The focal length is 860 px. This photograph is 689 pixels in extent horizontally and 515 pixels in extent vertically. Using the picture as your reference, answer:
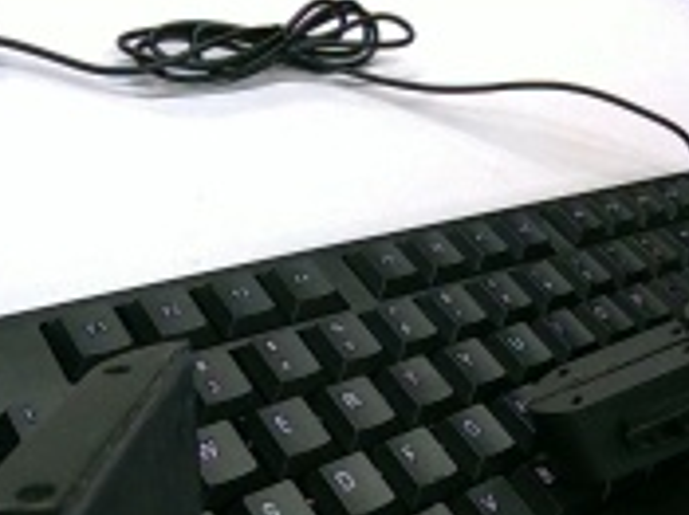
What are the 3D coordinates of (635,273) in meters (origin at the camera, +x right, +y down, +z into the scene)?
(0.094, 0.005, 0.270)

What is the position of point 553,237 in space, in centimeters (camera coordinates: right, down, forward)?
(6.8, -0.6, 27.5)

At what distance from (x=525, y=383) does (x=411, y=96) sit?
0.608 ft

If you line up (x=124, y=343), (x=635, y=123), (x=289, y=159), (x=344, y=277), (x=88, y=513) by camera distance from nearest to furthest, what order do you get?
(x=88, y=513) → (x=124, y=343) → (x=344, y=277) → (x=289, y=159) → (x=635, y=123)

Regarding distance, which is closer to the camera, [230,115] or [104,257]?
[104,257]

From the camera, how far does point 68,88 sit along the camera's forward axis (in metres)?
0.30

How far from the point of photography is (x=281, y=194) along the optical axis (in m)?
0.29

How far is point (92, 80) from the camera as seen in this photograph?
0.31 metres

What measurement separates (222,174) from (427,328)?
104 millimetres

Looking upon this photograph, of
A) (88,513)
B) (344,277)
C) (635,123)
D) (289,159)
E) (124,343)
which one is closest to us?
(88,513)

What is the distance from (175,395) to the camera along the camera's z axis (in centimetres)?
9.2

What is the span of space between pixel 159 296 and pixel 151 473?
4.81 inches

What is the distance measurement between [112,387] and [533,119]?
0.33 meters

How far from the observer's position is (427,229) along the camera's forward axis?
260mm

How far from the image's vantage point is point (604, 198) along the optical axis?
30.0 cm

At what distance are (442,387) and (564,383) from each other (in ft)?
0.10

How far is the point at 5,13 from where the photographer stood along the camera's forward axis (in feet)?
1.10

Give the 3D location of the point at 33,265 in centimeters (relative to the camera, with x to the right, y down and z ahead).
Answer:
(-8.2, 0.3, 23.2)

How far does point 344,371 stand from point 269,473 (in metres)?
0.03

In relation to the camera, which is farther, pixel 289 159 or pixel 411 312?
pixel 289 159

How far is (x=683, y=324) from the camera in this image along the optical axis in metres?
0.19

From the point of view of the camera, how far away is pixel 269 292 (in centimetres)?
21.9

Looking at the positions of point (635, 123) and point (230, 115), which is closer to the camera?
point (230, 115)
